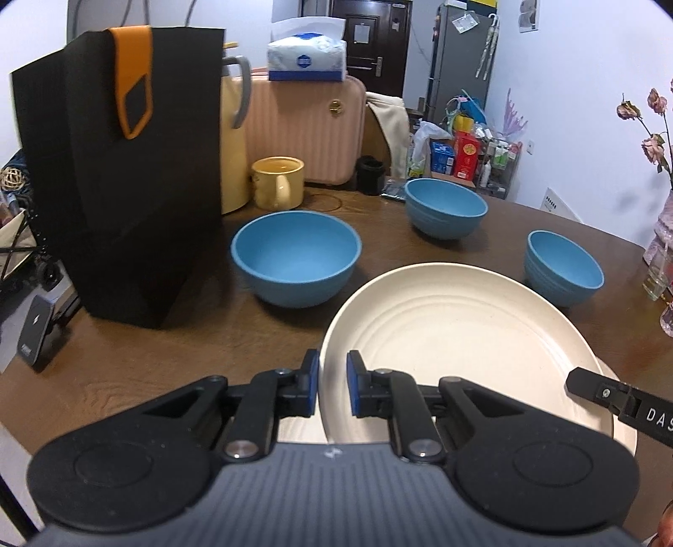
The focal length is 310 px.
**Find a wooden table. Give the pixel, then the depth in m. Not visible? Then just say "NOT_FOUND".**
(177, 358), 0.310 m

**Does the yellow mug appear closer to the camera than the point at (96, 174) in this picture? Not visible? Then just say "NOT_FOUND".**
No

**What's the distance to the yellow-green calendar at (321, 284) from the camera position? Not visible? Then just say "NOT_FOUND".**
NOT_FOUND

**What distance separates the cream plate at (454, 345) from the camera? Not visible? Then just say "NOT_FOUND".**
I'd estimate 0.198 m.

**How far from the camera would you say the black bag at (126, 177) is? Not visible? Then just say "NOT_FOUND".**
About 0.242 m from the camera.

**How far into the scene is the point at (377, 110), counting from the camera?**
That's 0.779 m.

